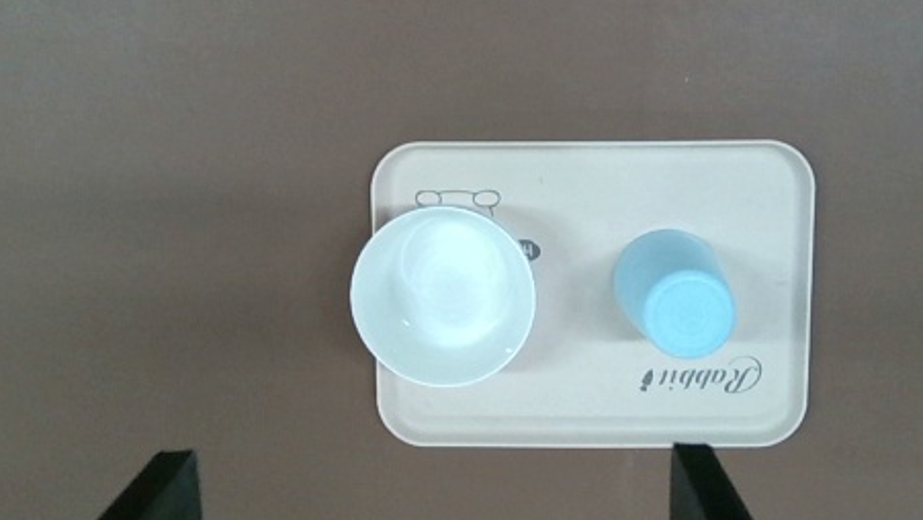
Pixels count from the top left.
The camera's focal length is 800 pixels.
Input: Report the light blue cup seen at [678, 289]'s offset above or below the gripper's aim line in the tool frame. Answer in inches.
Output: down 1.7 inches
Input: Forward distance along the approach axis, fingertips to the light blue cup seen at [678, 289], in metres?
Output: 0.308 metres
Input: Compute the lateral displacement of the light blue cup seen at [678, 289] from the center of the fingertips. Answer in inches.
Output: right 4.8 inches
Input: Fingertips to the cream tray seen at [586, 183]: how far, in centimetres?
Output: 40.2 centimetres
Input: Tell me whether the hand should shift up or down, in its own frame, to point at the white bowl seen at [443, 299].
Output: down
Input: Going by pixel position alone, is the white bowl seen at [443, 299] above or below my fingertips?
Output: above
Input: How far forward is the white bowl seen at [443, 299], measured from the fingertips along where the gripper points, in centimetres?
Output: 38.3 centimetres
